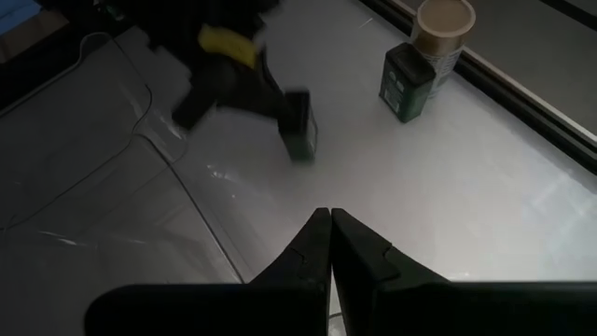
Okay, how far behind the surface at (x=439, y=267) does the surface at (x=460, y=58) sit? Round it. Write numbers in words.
Three inches

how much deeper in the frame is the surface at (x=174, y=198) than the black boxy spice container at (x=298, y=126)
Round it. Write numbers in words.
Three inches

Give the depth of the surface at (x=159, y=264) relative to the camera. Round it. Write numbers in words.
Fifteen inches

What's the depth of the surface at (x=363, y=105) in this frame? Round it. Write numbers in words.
Sixteen inches

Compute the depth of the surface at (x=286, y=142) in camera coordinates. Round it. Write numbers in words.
Fourteen inches

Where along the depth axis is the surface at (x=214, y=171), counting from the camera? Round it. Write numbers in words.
Sixteen inches

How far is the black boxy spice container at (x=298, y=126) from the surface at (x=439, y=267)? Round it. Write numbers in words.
Nine inches

